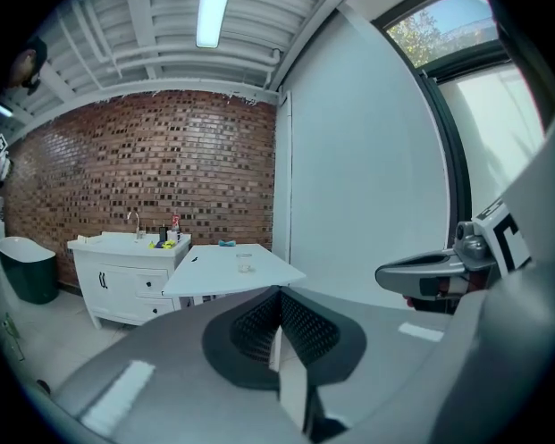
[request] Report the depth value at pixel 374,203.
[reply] 50.0cm.
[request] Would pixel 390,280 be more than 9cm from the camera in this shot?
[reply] Yes.
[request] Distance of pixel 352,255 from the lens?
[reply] 59.6cm.
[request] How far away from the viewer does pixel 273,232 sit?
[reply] 147.8cm.
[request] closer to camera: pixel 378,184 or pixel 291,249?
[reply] Pixel 378,184.
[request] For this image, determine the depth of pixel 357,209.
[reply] 57.7cm.
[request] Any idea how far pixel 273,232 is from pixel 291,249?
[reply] 42.9cm.
